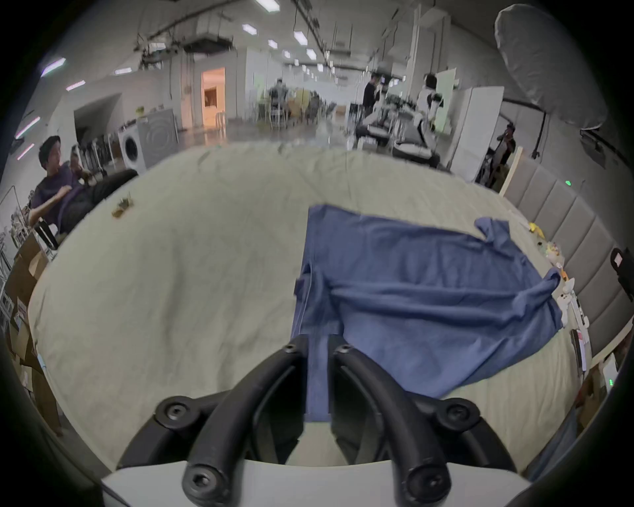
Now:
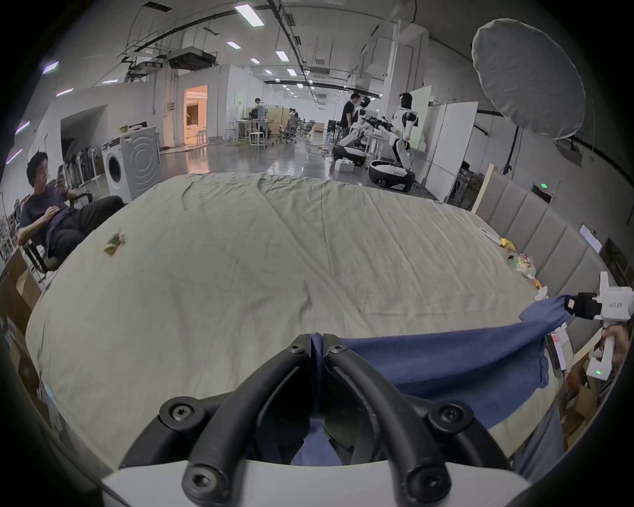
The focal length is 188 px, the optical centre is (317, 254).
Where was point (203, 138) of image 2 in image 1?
[222, 119]
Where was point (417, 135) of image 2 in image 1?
[442, 118]
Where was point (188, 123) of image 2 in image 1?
[206, 105]
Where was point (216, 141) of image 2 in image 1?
[235, 122]
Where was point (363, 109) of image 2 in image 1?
[384, 88]
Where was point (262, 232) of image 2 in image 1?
[280, 189]
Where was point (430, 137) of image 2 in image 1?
[455, 120]
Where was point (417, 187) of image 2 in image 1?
[442, 170]
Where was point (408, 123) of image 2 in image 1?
[433, 103]
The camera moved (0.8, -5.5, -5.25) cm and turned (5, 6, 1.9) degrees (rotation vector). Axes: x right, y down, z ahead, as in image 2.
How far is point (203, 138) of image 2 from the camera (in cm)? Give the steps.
Same point in image 1: (222, 119)
Lens distortion: too large to triangulate
Depth by eye ≈ 466.8 cm
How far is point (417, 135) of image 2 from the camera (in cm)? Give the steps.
Same point in image 1: (442, 118)
Lens distortion: too large to triangulate
Depth by eye ≈ 292.1 cm
